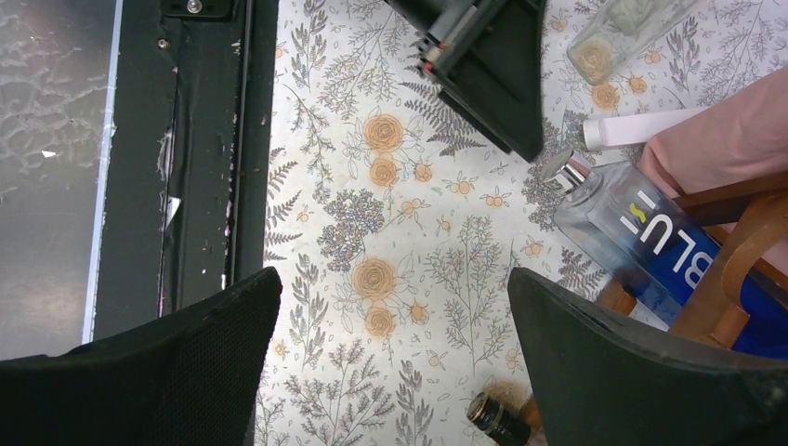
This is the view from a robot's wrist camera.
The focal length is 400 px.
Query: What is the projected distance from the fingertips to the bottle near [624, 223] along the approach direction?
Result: Around 11.6 centimeters
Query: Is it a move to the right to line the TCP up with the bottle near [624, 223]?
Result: Yes
